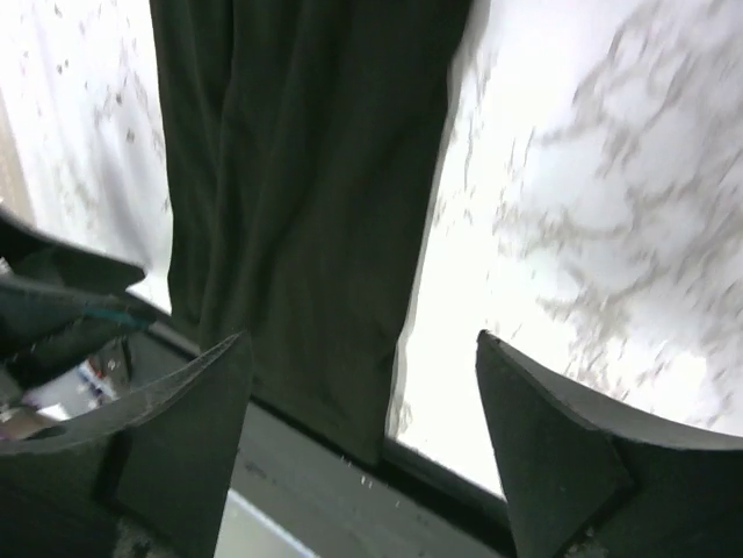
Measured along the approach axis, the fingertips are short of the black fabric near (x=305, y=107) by 10.6 cm.
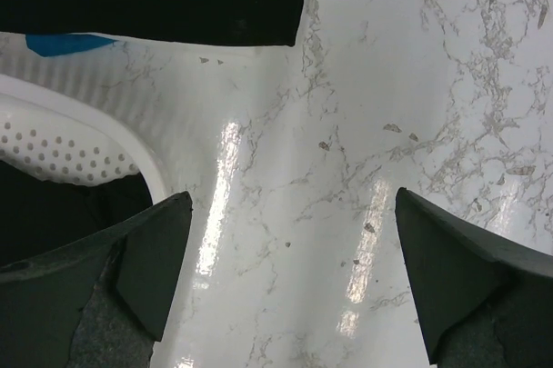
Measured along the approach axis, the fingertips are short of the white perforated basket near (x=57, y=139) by 11.8 cm.
